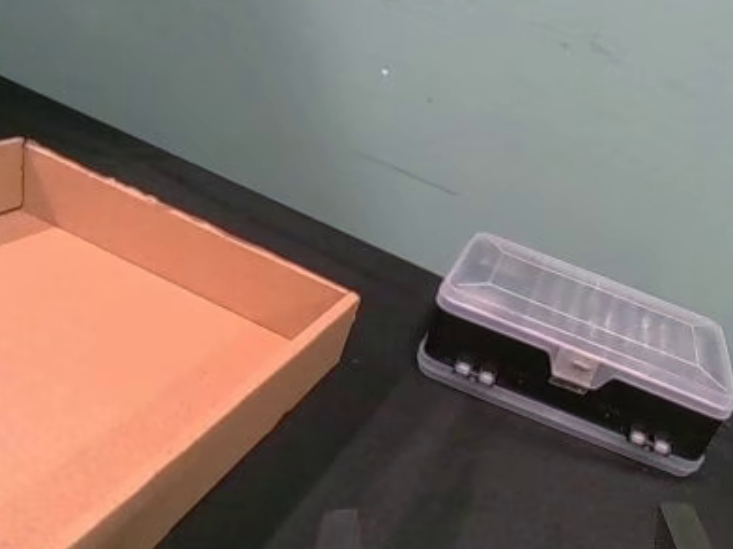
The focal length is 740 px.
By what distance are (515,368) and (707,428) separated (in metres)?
0.098

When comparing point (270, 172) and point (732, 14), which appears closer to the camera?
point (732, 14)

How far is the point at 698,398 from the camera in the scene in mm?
337

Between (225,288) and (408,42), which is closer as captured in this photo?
(225,288)

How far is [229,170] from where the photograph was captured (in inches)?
33.94

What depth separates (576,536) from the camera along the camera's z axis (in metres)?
0.305

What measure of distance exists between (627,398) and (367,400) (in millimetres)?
126

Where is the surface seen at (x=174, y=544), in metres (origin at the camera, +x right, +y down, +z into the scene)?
(-0.065, 0.092, 0.257)

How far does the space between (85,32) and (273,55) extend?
0.251 meters

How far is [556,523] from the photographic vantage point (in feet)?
1.013

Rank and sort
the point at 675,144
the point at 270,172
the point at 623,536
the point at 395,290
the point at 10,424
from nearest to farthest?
1. the point at 10,424
2. the point at 623,536
3. the point at 395,290
4. the point at 675,144
5. the point at 270,172

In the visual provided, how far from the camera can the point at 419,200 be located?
30.18 inches

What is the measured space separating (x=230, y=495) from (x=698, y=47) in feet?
1.751

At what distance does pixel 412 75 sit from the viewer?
28.39 inches

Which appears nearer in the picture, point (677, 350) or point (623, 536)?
point (623, 536)

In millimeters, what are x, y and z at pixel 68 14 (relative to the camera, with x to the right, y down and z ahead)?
(-338, -298, 884)

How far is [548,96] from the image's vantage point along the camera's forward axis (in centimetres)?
66.8

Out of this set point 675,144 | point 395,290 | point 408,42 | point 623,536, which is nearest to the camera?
point 623,536

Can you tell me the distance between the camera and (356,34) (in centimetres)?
73.2

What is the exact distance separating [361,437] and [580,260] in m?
0.449

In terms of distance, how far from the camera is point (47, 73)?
3.060 feet

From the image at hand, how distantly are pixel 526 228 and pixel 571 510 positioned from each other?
44.0 centimetres

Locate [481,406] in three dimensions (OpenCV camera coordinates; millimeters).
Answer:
(58, 67, 368)
